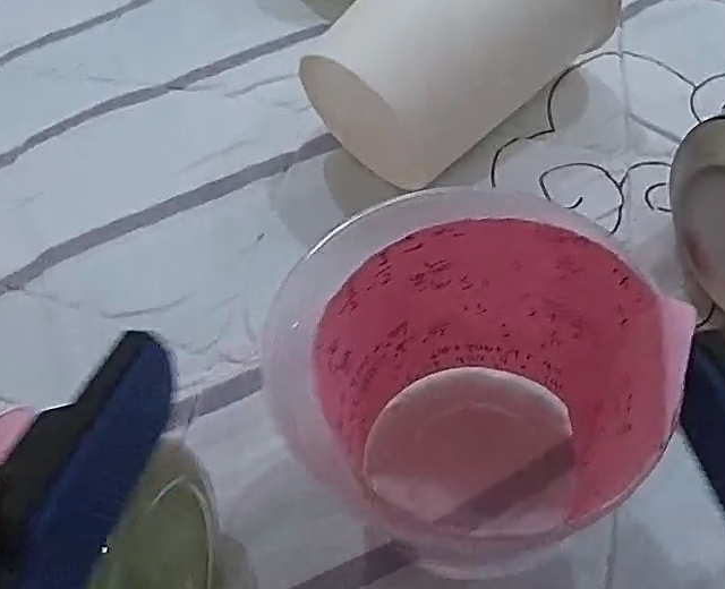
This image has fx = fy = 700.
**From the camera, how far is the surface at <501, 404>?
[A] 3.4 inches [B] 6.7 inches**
[B] 6.7 inches

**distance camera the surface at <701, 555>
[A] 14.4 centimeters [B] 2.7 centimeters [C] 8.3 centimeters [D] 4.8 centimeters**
[A] 14.4 centimeters

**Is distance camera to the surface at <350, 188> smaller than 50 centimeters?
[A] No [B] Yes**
[B] Yes

